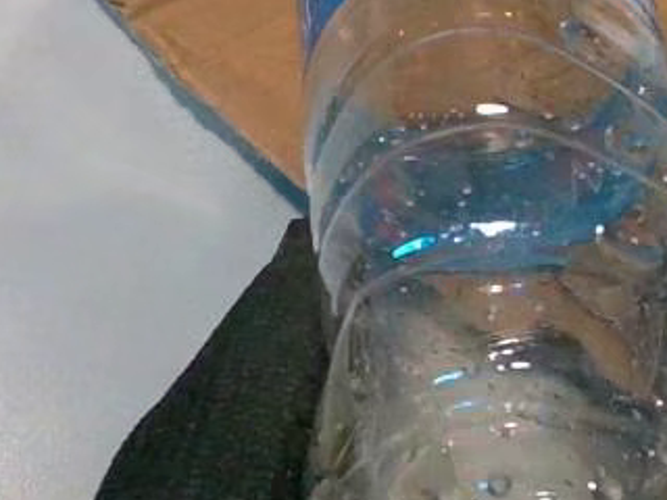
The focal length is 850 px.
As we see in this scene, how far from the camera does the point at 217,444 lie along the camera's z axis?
6.6 cm

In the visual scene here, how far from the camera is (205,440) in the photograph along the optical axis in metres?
0.067

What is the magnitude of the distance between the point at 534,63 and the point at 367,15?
0.78 inches

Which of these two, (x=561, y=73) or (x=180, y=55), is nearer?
(x=561, y=73)

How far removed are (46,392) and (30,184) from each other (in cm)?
3.0

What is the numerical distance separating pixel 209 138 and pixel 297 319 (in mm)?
62

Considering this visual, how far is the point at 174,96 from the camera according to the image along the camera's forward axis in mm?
134

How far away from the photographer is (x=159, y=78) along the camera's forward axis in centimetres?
13.5

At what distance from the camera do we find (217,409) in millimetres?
69

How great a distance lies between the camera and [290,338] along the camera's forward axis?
0.245 feet

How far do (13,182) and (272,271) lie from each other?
0.053m

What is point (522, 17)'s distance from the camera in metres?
0.083

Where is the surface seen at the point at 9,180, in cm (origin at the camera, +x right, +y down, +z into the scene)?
(-4.5, -1.0, 12.5)

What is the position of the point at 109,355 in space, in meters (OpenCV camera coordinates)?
(-0.029, 0.014, 0.117)

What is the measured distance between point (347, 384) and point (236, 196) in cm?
6.6

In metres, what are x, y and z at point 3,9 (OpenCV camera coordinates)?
(-0.050, -0.037, 0.134)

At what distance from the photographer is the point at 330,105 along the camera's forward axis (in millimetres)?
89

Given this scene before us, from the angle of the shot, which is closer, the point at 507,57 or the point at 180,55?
the point at 507,57

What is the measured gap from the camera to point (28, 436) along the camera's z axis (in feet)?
0.368
